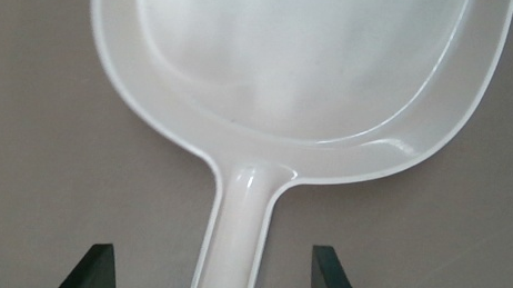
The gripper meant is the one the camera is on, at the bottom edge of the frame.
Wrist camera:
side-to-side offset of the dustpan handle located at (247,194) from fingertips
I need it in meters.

right: 0.015 meters

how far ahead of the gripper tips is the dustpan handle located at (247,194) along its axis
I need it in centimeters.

roughly 8.1 centimeters

